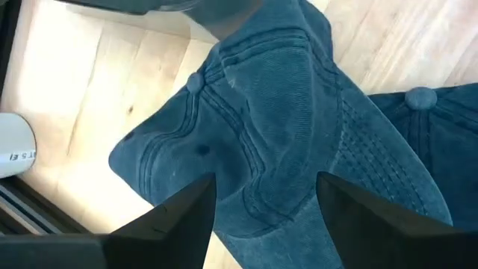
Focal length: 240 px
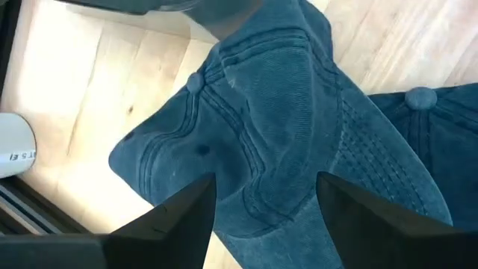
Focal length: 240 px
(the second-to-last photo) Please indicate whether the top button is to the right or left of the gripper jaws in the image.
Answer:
Right
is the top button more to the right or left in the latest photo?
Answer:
Right
